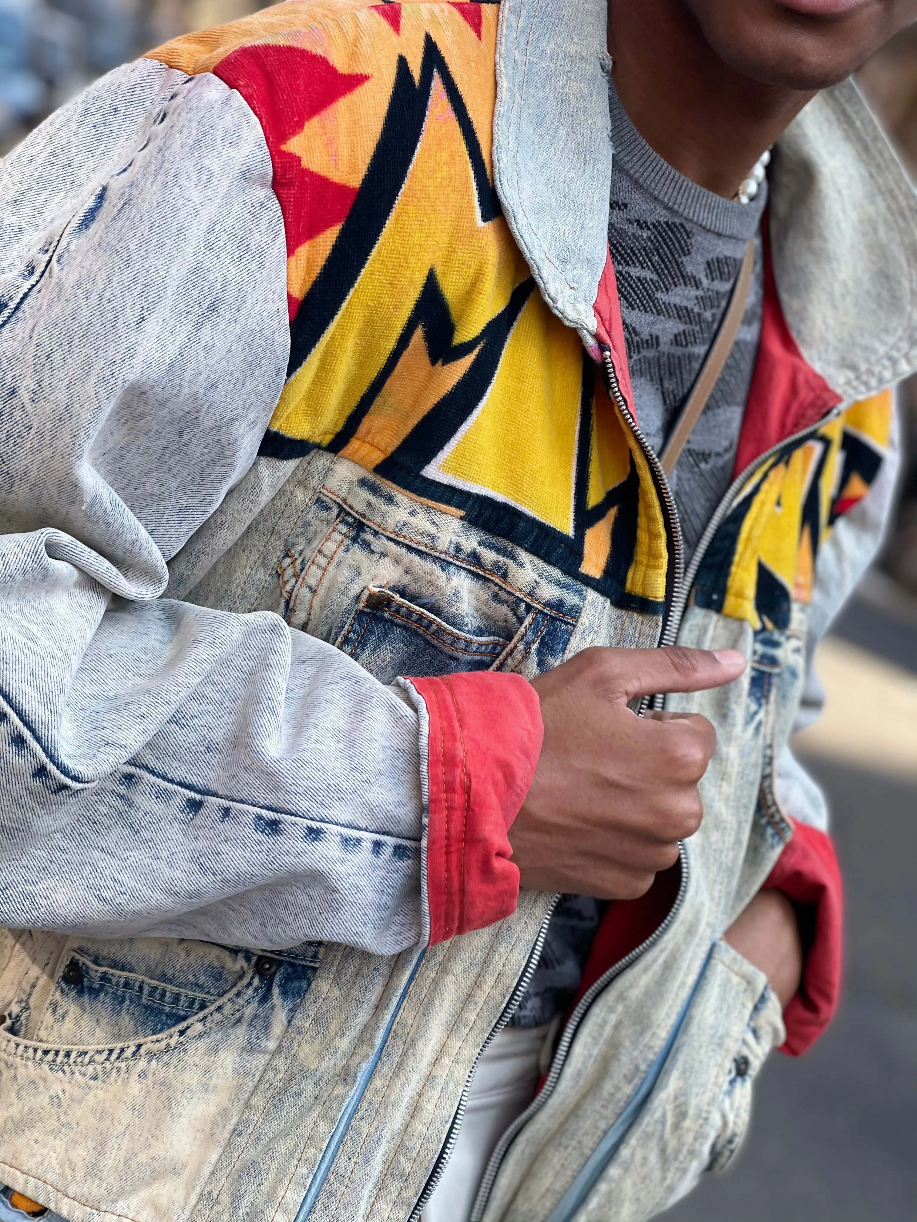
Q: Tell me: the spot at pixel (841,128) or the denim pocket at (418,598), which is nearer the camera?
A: The denim pocket at (418,598)
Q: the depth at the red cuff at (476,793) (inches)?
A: ~33.6 in
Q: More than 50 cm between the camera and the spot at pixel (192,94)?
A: Yes
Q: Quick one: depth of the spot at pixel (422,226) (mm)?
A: ~863 mm
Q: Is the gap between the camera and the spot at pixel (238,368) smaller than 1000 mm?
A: Yes
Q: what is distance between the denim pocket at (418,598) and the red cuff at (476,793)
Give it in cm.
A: ~11.2 cm
